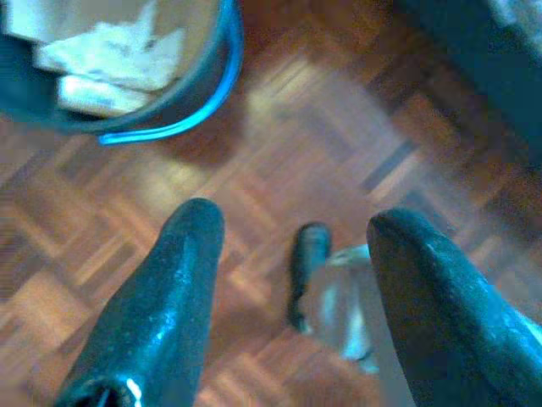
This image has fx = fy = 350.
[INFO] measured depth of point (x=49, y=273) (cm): 62.9
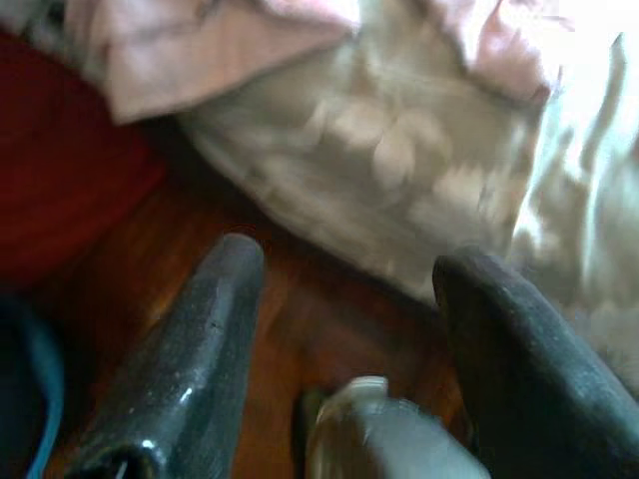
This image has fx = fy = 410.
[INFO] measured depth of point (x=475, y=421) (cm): 8.0
